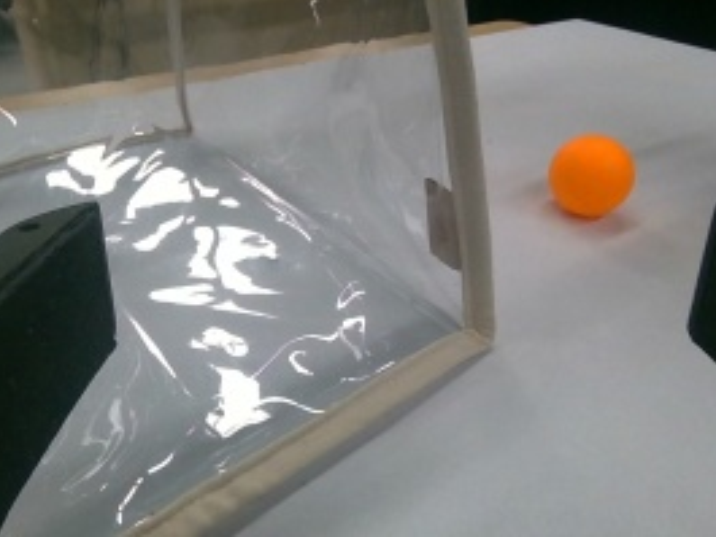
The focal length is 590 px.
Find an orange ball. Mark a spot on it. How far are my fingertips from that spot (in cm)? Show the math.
Where the fingertips would meet: pixel (390, 223), depth ≈ 11.2 cm
Orange ball: pixel (590, 176), depth ≈ 27.7 cm
Ahead = object depth − fingertip depth = 27.7 − 11.2 = 16.5 cm
Right of the fingertips ≈ 11.0 cm
Down from the fingertips ≈ -1.9 cm
Distance = √(ahead² + right² + down²) = √(16.5² + 11.0² + (-1.9)²) = 19.9 cm
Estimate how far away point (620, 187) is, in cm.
27.7
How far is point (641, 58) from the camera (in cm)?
56.2
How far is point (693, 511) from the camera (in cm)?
15.8
